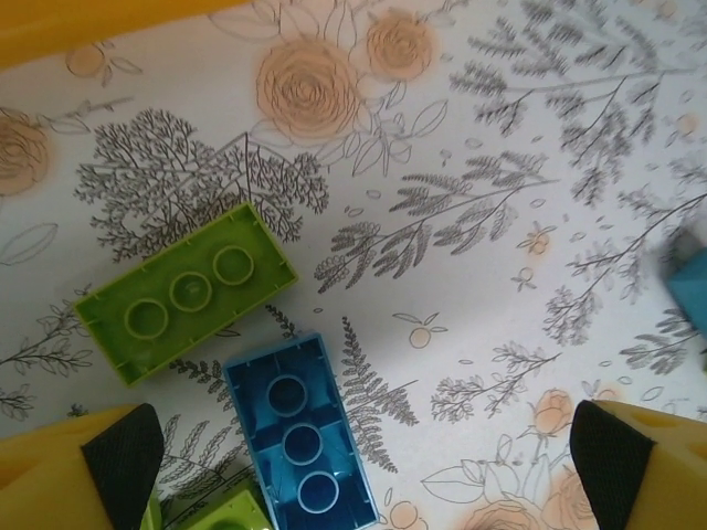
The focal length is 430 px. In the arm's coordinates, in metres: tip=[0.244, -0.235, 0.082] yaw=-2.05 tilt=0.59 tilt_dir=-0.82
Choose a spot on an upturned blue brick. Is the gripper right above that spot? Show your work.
Upturned blue brick: pixel (298, 436)
Spot straight below the gripper: (334, 387)
Error right in the image ≈ -0.011 m
Error up in the image ≈ -0.015 m
Image right, in the arm's axes = (cos(yaw), sin(yaw)) = (cos(-2.05), sin(-2.05)) = (-0.461, -0.887)
Image up, in the arm's axes = (-sin(yaw), cos(yaw)) = (0.887, -0.461)
Move = error right · image right + error up · image up = -0.011 · (-0.461, -0.887) + (-0.015) · (0.887, -0.461) = (-0.008, 0.017) m
Goal = tip + move = (0.244, -0.235) + (-0.008, 0.017) = (0.236, -0.218) m
Length of the move = √((-0.008)² + 0.017²) = 0.019 m
Lined up (within 0.02 m)? 0.019 < 0.02, so yes
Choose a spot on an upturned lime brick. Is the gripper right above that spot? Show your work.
Upturned lime brick: pixel (182, 293)
Spot straight below the gripper: (334, 387)
Error right in the image ≈ -0.048 m
Error up in the image ≈ 0.031 m
Image right, in the arm's axes = (cos(yaw), sin(yaw)) = (cos(-2.05), sin(-2.05)) = (-0.461, -0.887)
Image up, in the arm's axes = (-sin(yaw), cos(yaw)) = (0.887, -0.461)
Move = error right · image right + error up · image up = -0.048 · (-0.461, -0.887) + 0.031 · (0.887, -0.461) = (0.050, 0.028) m
Goal = tip + move = (0.244, -0.235) + (0.050, 0.028) = (0.294, -0.207) m
Length of the move = √(0.050² + 0.028²) = 0.057 m
Lined up (within 0.02 m)? 0.057 ≥ 0.02, so no
